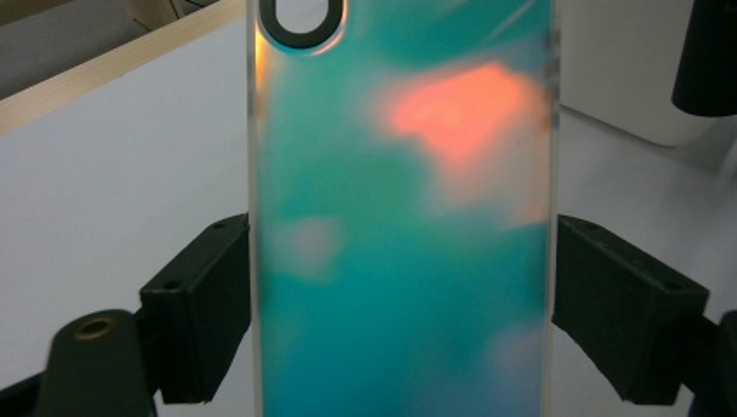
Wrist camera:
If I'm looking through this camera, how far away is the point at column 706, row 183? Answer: Estimated at 22.3 cm.
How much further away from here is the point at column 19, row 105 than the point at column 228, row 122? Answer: 5.9 cm farther.
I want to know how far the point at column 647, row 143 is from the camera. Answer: Approximately 24.4 cm.
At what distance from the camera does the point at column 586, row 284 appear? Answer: Close to 7.8 cm.
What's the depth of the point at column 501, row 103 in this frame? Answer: That's 7.5 cm.
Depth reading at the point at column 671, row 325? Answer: It's roughly 6.3 cm from the lens.
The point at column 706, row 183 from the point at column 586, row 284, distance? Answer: Estimated: 21.5 cm.
